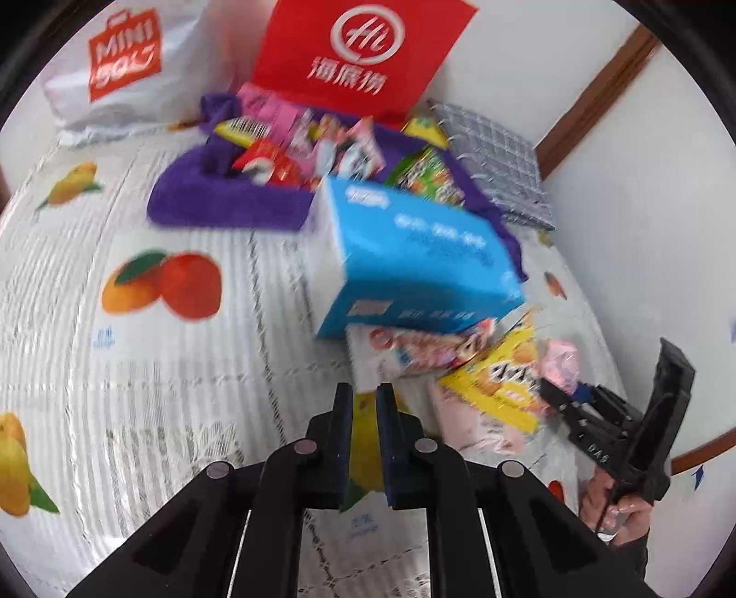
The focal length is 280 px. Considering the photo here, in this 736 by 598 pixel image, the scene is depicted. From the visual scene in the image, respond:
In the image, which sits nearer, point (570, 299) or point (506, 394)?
point (506, 394)

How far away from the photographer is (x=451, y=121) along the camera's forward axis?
378 millimetres

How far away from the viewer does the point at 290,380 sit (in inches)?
5.84

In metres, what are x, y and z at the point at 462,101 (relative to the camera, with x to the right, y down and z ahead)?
(0.195, -0.423, 0.403)

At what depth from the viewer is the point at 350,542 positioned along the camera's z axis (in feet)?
0.364

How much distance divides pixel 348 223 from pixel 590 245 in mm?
688

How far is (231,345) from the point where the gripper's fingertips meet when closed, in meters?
0.076

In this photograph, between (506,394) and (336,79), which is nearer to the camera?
(506,394)

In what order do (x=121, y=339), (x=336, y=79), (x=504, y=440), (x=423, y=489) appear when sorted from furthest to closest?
(x=336, y=79) → (x=504, y=440) → (x=121, y=339) → (x=423, y=489)

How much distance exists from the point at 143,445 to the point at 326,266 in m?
0.136

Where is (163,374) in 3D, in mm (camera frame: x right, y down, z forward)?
(-103, 28, 118)

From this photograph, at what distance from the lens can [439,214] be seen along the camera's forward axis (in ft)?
0.606

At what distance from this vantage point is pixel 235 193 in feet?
0.516

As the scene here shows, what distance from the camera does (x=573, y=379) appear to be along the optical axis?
0.216 m

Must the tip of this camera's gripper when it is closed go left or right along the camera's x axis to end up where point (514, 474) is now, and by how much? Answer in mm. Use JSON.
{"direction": "right", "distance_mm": 42}

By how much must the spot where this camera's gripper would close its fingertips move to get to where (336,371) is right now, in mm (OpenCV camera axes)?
(-15, -5, 32)

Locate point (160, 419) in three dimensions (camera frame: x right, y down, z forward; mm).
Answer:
(-100, 49, 107)

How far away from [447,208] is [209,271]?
175 millimetres

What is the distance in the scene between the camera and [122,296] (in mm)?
122

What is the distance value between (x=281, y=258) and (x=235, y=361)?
80 millimetres

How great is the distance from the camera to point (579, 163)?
47.6cm

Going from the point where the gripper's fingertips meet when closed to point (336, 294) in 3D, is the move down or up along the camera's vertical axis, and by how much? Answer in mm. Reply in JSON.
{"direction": "up", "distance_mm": 47}

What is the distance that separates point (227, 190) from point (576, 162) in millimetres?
781

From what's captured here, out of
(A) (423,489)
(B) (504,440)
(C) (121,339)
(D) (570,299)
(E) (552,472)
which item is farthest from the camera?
(D) (570,299)

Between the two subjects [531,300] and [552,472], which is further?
[531,300]

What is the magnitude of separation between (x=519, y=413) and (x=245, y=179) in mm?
259

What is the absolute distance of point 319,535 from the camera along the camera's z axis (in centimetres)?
10.8
